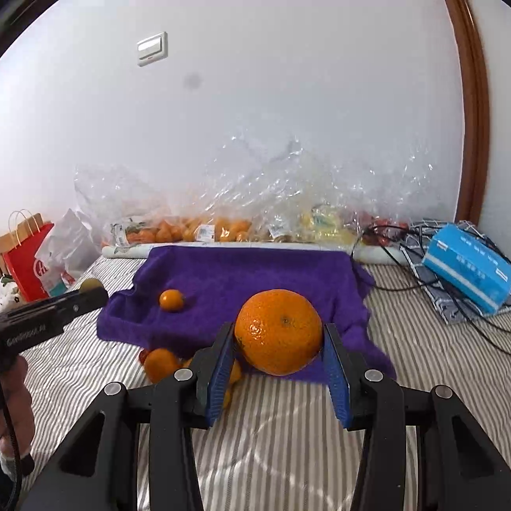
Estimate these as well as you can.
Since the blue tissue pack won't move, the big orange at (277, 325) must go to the right in the image to meet it.
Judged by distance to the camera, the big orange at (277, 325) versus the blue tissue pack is closer.
